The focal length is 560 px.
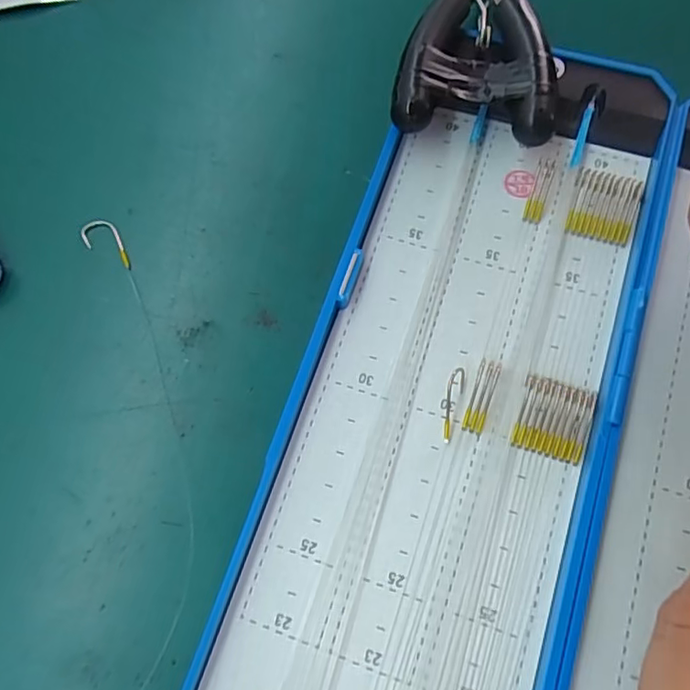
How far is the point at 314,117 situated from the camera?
206mm

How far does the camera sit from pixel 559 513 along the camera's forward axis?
15.5 centimetres

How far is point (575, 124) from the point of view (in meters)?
0.191

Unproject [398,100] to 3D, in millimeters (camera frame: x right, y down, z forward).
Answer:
(17, -78, 181)

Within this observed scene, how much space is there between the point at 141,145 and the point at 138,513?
12.6 cm

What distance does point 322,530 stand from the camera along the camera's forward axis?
15.8 cm

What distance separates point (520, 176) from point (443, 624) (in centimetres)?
14.1

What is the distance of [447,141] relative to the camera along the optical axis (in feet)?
0.640

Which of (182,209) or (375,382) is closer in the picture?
(375,382)

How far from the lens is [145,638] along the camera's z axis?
154mm

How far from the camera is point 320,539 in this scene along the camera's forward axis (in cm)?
15.7

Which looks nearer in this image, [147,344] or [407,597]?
[407,597]

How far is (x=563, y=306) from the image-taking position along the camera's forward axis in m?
0.175

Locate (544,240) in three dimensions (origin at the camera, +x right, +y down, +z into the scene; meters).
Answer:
(0.065, -0.034, 0.182)

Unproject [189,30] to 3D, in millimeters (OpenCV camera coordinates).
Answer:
(-59, -119, 216)

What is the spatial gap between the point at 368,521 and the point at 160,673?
69 millimetres

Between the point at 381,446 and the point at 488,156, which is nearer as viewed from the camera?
the point at 381,446

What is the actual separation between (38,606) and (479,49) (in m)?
0.221

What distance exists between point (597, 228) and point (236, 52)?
14.6 cm

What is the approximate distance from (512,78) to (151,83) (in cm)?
12.8

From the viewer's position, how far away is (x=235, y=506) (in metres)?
0.163
